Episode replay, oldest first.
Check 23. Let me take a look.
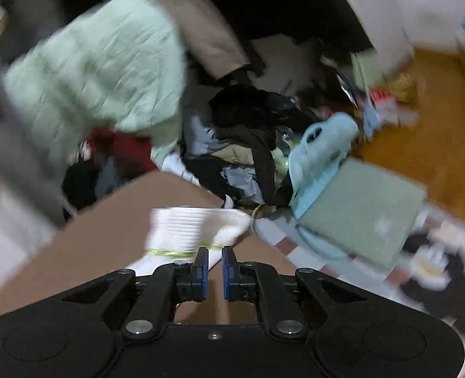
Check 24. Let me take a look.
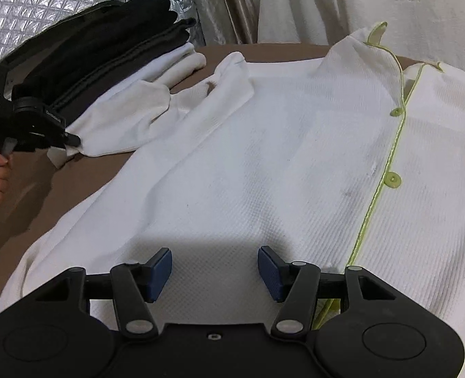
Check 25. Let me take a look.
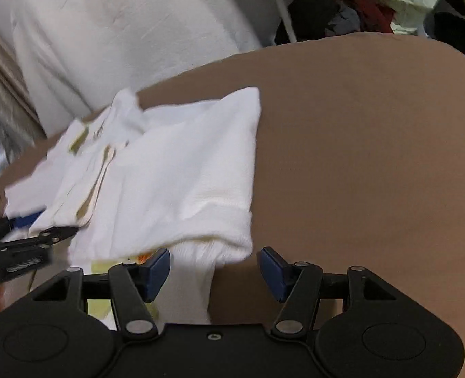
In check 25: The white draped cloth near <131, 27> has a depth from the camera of 22 in.
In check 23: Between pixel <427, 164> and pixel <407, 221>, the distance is 15 in.
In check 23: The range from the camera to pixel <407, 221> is 29 in.
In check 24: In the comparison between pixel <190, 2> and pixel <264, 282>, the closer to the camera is pixel <264, 282>.
